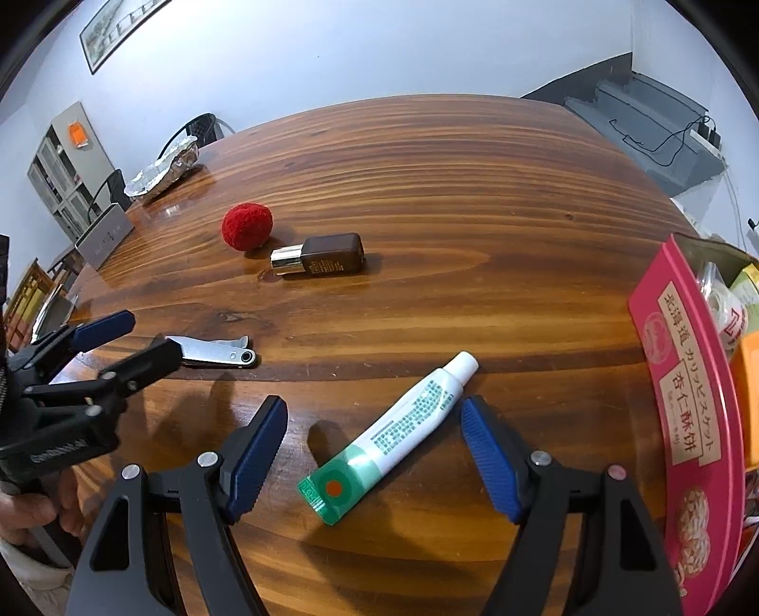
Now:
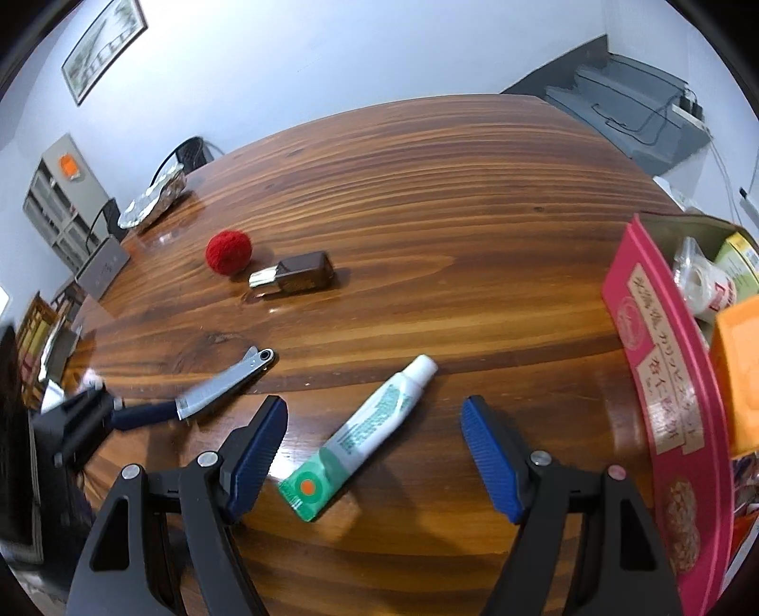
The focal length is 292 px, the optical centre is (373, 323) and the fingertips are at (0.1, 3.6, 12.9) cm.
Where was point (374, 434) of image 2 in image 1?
[412, 433]
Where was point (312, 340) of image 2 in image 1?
[340, 327]
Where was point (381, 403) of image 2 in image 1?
[420, 400]
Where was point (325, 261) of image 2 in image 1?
[357, 244]
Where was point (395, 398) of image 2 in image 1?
[436, 396]
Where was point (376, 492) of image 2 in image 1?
[402, 495]
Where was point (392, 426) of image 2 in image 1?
[432, 425]
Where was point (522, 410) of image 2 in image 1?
[555, 414]
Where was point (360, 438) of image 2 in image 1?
[397, 437]
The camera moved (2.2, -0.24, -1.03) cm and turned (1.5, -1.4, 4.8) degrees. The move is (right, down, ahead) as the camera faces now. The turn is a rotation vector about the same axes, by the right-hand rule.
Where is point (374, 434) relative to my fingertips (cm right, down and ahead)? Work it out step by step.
Match in image 1: (412, 433)
Lens distortion: small
With the camera's turn undone = (412, 433) rotated by (-1.5, 1.4, -4.8) degrees = (429, 438)
Shift in x = 429 - 374 = 55 px
Pixels from centre = 429 - 373 = 56 px
Depth = (focal length * move right - pixels from centre * move ahead) / shift = (292 * 2.2 - 56 * (-1.03)) / 55 = (642.4 - (-57.68)) / 55 = 700.08 / 55 = 12.7 cm
Right of the camera ≈ 0.0 cm
Down from the camera ≈ 5.1 cm
From the fingertips = (right, down, depth) - fingertips = (0.0, 5.1, 12.7) - (0.1, 3.6, 12.9) = (-0.1, 1.5, -0.2) cm
Is that point where the fingertips would close? maybe
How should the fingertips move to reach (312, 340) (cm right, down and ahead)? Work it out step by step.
Match in image 1: (340, 327)
Lens distortion: small
With the camera's turn undone = (340, 327) rotated by (-1.5, 1.4, -4.8) degrees = (348, 337)
Shift in x = 348 - 312 = 36 px
Pixels from centre = 348 - 373 = -25 px
Depth = (focal length * move right - pixels from centre * move ahead) / shift = (292 * 2.2 - (-25) * (-1.03)) / 36 = (642.4 - 25.75) / 36 = 616.65 / 36 = 17.1 cm
Right of the camera = (x - centre x) * depth / focal length = (312 - 373) * 17.1 / 292 = -3.6 cm
Down from the camera = (y - centre y) * depth / focal length = (340 - 323) * 17.1 / 292 = 1.0 cm
From the fingertips = (right, down, depth) - fingertips = (-3.6, 1.0, 17.1) - (0.1, 3.6, 12.9) = (-3.7, -2.6, 4.2) cm
Is that point where the fingertips would close? no
